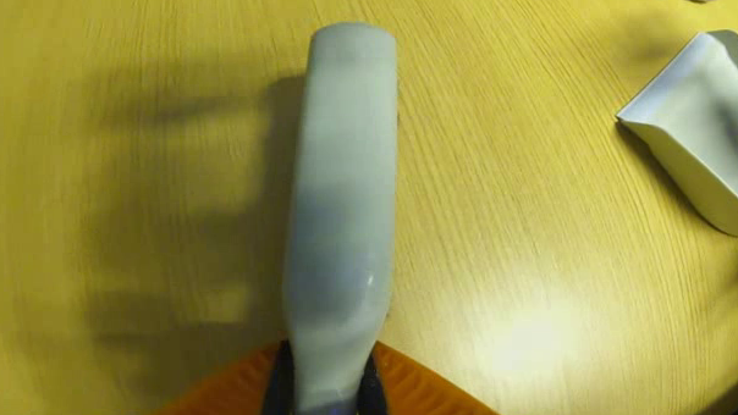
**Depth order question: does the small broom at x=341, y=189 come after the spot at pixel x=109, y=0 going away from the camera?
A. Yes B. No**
B. No

